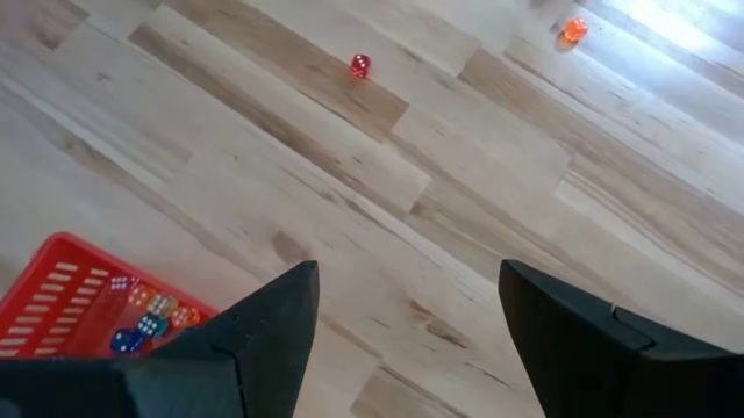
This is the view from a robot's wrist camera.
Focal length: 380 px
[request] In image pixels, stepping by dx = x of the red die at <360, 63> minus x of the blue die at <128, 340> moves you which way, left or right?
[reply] right
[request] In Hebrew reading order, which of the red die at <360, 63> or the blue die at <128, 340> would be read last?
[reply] the blue die
